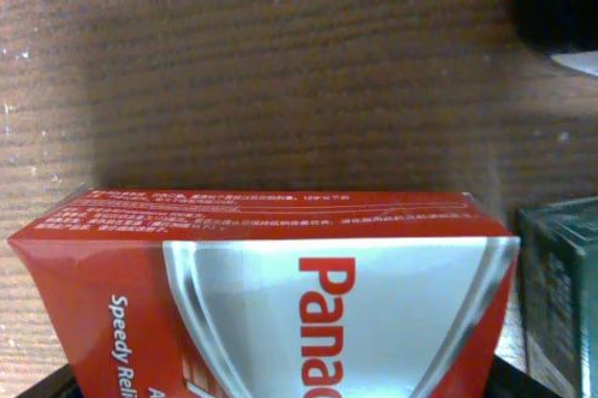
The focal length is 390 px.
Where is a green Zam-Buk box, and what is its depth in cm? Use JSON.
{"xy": [588, 254], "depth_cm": 6.3}
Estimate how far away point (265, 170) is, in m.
0.089
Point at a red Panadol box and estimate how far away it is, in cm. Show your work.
Location: (262, 312)
Edges: (48, 310), (504, 314)
Apparent span = √((504 - 48)² + (314 - 310)²) = 456 px
Actual span ≈ 7.5 cm
Depth = focal length × actual span / apparent span = 390 × 7.5 / 456 = 6.4 cm
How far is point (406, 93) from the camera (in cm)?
7.9
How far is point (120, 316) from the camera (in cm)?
6.5
